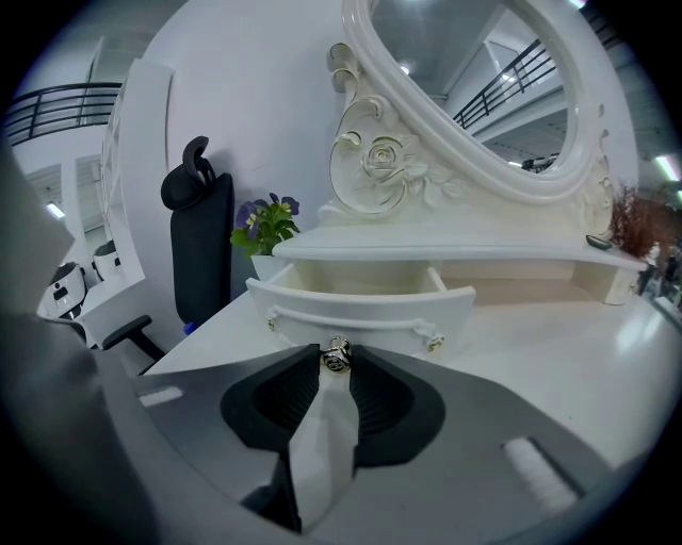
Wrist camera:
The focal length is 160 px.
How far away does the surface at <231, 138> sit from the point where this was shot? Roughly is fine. The surface at <231, 138> sits about 34 cm away.
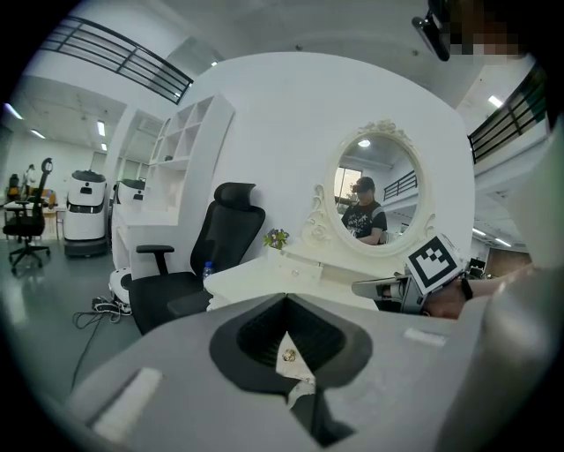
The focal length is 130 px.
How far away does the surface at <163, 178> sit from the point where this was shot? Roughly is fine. The surface at <163, 178> sits about 109 cm away.
